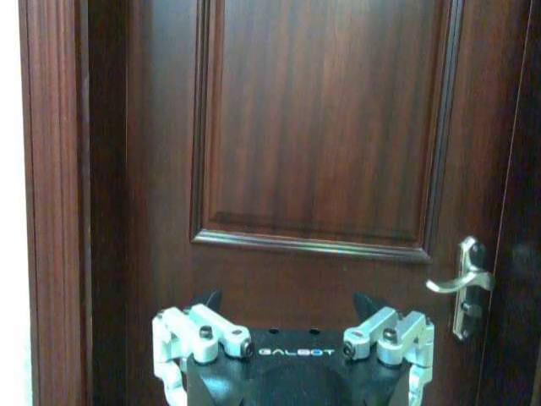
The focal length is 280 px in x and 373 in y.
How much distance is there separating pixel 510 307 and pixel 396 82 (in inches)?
13.63

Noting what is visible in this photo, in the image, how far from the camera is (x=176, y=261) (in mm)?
493

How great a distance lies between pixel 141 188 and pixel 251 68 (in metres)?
0.243

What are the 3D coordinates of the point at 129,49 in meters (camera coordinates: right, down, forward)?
(-0.235, -0.190, 0.440)

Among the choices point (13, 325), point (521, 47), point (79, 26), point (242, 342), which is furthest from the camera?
point (521, 47)

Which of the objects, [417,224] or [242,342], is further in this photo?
[417,224]

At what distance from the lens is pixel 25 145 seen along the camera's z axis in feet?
1.221

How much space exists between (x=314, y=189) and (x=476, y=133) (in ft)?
0.966

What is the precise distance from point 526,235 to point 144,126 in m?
0.646

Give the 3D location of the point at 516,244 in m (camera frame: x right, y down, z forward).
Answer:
(0.407, 0.049, 0.461)

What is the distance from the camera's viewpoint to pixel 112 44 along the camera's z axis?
0.409 metres

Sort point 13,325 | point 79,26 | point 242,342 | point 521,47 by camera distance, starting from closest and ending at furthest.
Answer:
point 242,342 < point 79,26 < point 13,325 < point 521,47

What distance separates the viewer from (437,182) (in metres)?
0.491

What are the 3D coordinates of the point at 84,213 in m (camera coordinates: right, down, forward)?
(-0.272, 0.008, 0.386)

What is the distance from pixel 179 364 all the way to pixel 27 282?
0.406 metres

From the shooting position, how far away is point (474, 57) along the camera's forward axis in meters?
0.471

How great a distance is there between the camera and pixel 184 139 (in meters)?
0.471

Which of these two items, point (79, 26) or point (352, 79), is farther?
point (352, 79)

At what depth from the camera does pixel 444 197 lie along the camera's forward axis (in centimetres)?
49.3

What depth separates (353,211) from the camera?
0.496m

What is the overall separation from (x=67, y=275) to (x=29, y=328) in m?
0.089

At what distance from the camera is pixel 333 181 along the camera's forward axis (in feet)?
1.610
